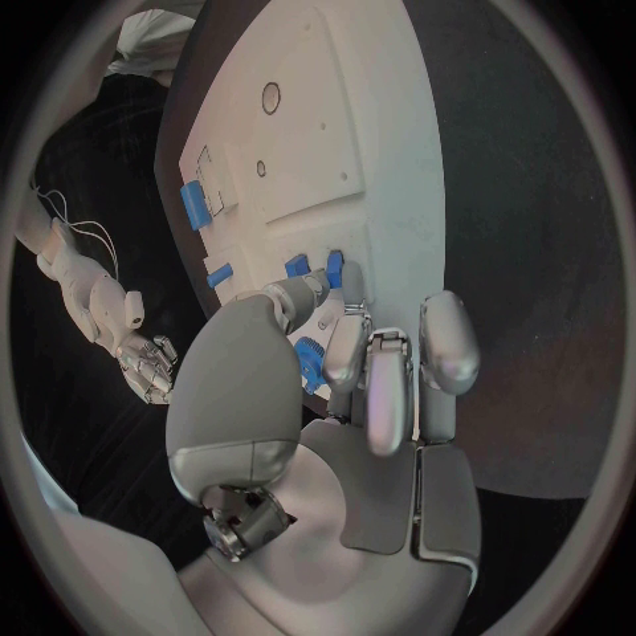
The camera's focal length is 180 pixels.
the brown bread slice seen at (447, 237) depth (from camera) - not in frame
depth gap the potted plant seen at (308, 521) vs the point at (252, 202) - no potted plant in view
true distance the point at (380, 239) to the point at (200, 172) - 0.248 m
